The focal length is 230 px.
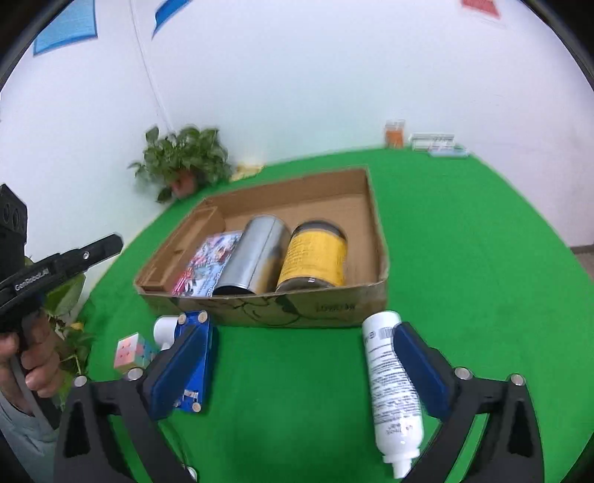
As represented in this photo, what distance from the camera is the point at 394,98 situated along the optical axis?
663 mm

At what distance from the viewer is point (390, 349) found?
0.657 feet

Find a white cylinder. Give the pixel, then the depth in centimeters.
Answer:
(165,330), 27.6 centimeters

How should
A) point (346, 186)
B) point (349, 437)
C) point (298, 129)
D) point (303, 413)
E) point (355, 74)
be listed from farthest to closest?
point (298, 129)
point (355, 74)
point (346, 186)
point (303, 413)
point (349, 437)

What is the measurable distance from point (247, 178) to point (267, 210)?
1.392 ft

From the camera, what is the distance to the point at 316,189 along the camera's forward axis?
507 millimetres

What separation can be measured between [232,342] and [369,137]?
872mm

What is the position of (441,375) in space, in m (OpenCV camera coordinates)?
(0.051, 0.042, 0.062)

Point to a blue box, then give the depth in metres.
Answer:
(198, 379), 0.230 metres

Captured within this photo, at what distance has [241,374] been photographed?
259 mm

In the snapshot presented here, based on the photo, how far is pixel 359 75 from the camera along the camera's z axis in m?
0.634

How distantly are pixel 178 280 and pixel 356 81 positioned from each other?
873 millimetres

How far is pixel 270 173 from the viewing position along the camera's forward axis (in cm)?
87.8

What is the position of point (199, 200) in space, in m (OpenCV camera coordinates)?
(-0.415, -0.243, 0.883)

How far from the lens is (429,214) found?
41.6 centimetres

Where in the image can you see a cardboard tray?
[375, 223]

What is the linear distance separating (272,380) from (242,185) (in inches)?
30.47

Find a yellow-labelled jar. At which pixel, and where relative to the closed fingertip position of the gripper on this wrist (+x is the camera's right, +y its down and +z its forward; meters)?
(315, 256), offset (0.019, -0.038, 0.133)

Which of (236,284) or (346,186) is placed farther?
(346,186)

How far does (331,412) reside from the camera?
0.198 meters

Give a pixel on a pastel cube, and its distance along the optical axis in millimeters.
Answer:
(131,351), 258 millimeters

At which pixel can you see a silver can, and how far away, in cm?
(256, 256), 29.8 cm

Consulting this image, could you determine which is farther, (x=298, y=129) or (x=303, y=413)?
(x=298, y=129)
